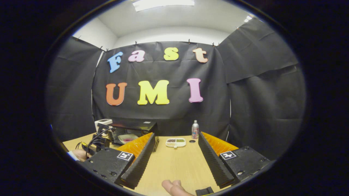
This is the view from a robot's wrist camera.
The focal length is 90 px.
> Please tell me the depth of the dish at (176,142) as seen from the camera. Roughly is fine.
roughly 25 inches
> Give me the range from the camera to the surface at (152,104). Roughly is fine.
roughly 36 inches
> If you stretched a string from the bottle at (195,130) straight to the surface at (209,43), how long would it be? Roughly is fine.
roughly 58 inches
> How far does the table at (174,165) lie from the point of view of this shot? Roughly is fine.
roughly 13 inches
> Is the camera closer to the surface at (228,81) than to the bottle at (195,130)? True or false?
false
